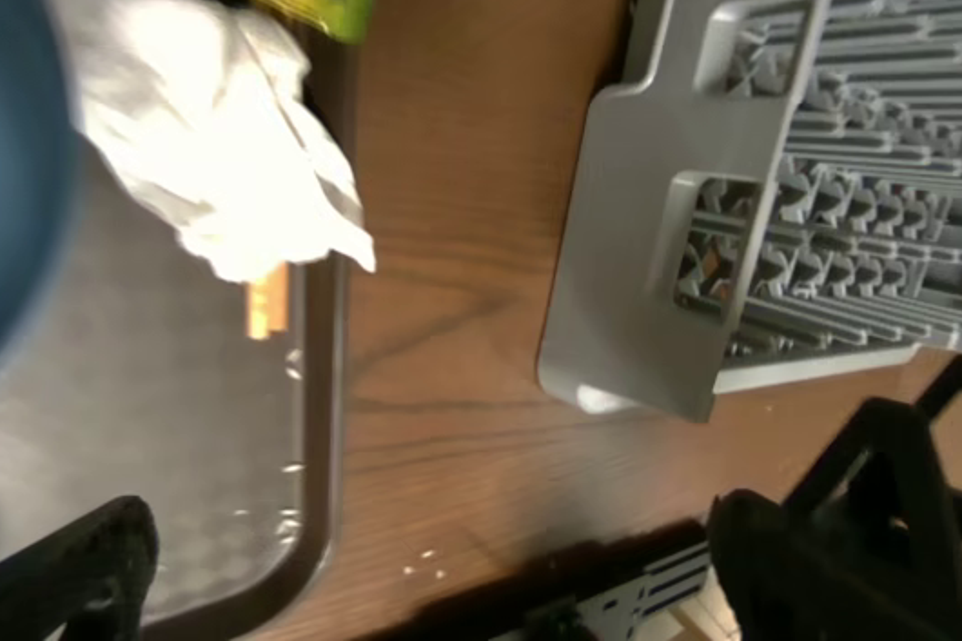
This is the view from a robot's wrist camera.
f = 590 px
<question>Sweeping your gaze up the frame from its lower edge, which would you notice first, the white tissue located at x=218, y=149 or the yellow-green packet located at x=340, y=20?</question>
<answer>the white tissue</answer>
<question>If this photo were printed as a transparency, would the white tissue located at x=218, y=149 appear on the right or left when viewed face-up?</question>
<answer>left</answer>
<question>Starting at the middle of the photo, does the path to the white tissue located at x=218, y=149 head away from or towards the left border?</question>
<answer>towards</answer>
